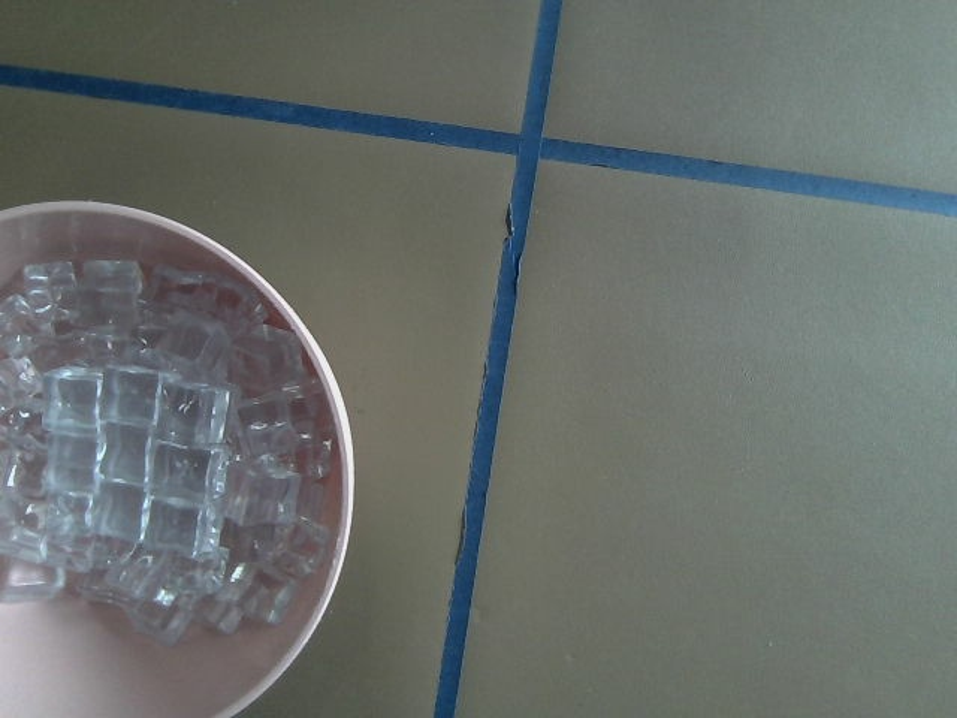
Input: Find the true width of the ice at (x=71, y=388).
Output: 23 millimetres.
